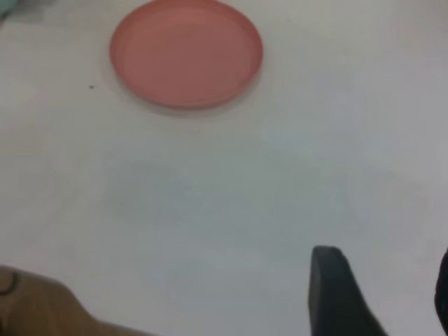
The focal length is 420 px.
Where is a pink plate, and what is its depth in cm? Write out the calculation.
Pixel: (184, 54)
Edges: (110, 54), (262, 54)
Size in the image = 262 − 110 = 152 px
Real size ≈ 20.4 cm
Distance from the camera = focal length × real size / size in the image = 420 × 20.4 / 152 = 56.4 cm
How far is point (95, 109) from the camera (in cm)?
53.7
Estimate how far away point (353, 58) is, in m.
0.595
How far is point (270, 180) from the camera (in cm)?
49.3
